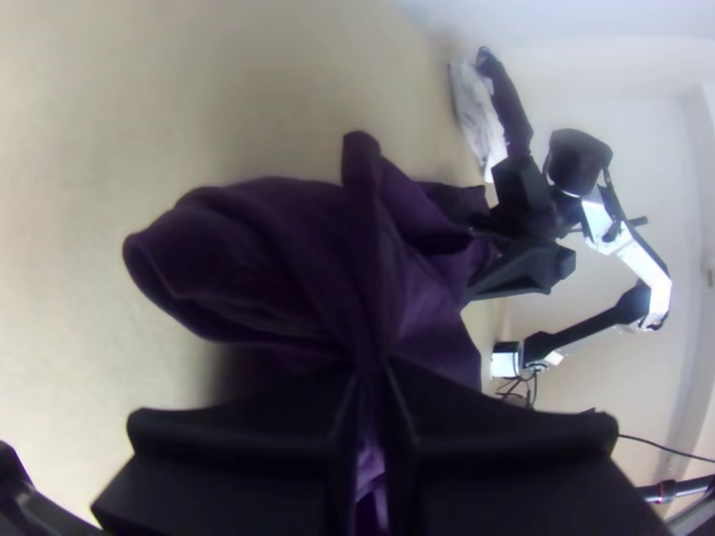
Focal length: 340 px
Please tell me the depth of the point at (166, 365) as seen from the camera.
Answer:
4.9 in.
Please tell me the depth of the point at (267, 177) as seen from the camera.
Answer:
7.1 in.
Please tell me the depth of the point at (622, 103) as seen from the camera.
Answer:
36.7 in.
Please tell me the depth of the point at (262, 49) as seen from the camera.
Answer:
7.3 in.
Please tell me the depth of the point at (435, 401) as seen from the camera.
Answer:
2.4 in.
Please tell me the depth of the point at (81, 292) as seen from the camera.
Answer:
3.8 in.
